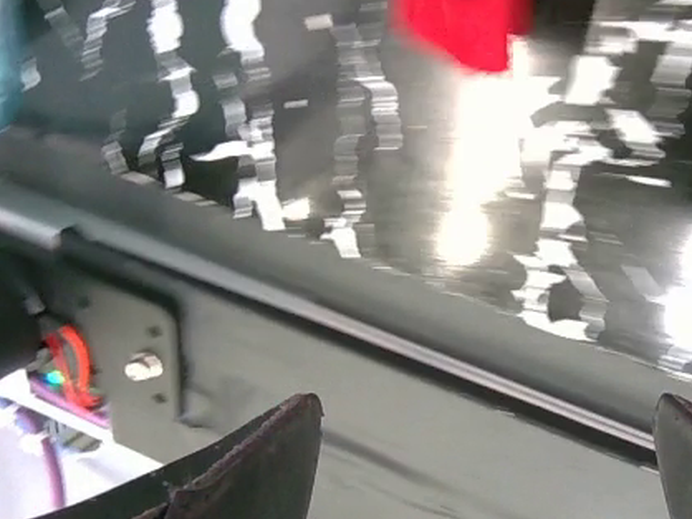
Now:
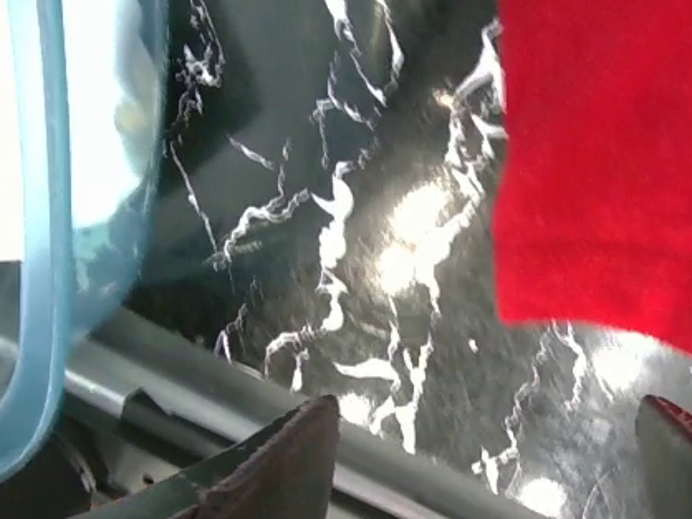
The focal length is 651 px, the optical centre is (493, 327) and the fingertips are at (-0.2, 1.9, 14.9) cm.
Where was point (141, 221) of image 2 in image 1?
[9, 44]
